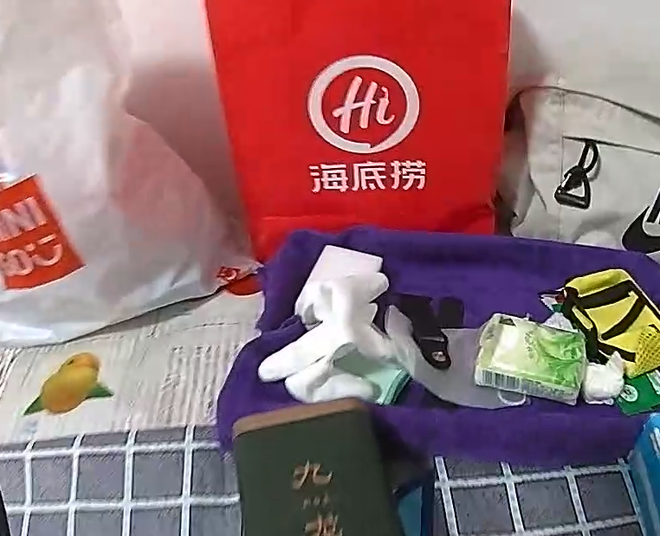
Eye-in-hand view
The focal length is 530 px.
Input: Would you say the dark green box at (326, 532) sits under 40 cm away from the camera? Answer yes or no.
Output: yes
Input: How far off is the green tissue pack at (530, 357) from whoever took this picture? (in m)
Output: about 0.340 m
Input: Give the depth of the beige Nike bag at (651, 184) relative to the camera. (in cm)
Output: about 42.9 cm
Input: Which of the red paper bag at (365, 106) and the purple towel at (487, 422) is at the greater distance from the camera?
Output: the red paper bag
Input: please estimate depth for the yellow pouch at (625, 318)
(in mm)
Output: about 381 mm
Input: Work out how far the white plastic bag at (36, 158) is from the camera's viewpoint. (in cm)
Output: about 33.2 cm
